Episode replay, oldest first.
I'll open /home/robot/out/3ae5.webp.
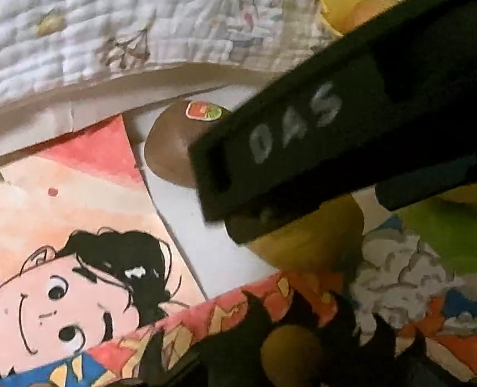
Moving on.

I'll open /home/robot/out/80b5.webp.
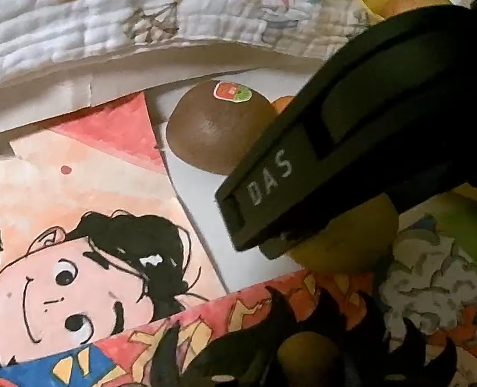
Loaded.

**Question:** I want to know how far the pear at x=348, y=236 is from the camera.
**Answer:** Approximately 0.175 m

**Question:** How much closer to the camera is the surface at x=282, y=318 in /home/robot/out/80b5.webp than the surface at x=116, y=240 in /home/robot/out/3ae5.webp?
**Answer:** 0.055 m

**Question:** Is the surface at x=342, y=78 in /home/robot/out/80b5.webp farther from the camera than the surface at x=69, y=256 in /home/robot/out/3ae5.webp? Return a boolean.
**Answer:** False

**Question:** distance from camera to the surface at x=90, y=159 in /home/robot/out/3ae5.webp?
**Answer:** Approximately 0.271 m

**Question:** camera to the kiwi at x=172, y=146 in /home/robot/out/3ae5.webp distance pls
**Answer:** Approximately 0.245 m

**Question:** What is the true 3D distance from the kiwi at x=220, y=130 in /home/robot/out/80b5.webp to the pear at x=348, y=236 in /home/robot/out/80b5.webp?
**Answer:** Approximately 0.095 m

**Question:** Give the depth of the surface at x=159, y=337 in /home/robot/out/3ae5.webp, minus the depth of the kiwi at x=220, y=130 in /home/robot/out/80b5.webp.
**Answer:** -0.039 m

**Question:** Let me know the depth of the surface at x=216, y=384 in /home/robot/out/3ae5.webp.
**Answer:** Approximately 0.170 m

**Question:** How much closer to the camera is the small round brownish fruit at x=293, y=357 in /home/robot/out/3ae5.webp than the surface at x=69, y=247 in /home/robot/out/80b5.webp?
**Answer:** 0.050 m

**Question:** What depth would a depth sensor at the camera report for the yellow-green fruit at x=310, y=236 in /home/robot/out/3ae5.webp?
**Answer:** Approximately 0.191 m

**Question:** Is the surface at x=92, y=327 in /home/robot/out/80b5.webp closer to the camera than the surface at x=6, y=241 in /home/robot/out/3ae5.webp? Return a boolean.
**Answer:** True

